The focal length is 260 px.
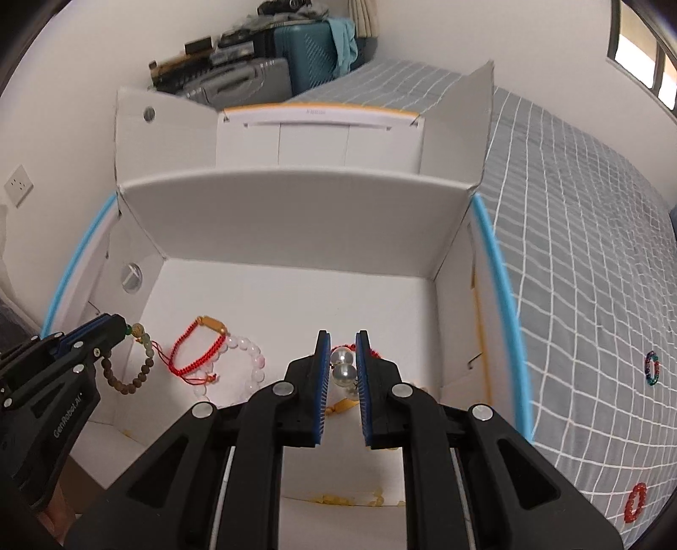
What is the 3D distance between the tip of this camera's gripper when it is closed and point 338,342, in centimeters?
10.1

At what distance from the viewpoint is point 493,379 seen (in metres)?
0.119

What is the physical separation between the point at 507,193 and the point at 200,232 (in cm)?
46.8

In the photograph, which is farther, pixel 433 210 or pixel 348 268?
pixel 348 268

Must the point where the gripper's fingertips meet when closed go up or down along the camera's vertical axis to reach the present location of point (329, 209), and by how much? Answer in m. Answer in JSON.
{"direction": "up", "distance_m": 0.089}

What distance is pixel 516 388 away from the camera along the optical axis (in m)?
0.097

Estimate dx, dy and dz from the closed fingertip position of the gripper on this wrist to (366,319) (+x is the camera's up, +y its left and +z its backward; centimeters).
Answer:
(-0.5, -1.8, -11.0)

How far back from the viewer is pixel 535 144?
53.6 centimetres

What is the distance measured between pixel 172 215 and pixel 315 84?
800 mm

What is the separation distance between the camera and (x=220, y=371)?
20.7cm

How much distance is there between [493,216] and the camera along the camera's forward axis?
336 millimetres

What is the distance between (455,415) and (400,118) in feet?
1.338

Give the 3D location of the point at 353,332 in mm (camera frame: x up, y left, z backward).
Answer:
(-52, -7, -232)

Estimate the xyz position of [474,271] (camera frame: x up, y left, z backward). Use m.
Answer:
(0.003, -0.089, -0.165)

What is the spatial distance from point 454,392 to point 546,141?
821mm

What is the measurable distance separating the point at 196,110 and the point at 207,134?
0.053 meters

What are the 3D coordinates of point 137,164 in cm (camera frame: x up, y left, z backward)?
(12.1, 22.8, -19.8)

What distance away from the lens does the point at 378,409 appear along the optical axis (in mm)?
70

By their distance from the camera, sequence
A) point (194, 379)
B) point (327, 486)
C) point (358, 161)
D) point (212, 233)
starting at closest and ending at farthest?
point (327, 486) < point (194, 379) < point (212, 233) < point (358, 161)

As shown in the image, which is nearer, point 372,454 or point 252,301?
point 372,454

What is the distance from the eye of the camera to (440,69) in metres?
0.753

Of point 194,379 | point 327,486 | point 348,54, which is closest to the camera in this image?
point 327,486

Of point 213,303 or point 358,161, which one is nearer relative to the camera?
point 213,303

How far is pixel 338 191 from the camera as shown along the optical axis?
0.616ft

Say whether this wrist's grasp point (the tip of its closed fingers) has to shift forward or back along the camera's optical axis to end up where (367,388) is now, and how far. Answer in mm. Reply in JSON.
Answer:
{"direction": "back", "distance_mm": 50}

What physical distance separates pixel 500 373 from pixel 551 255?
0.296m

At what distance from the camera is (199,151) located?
32.5cm
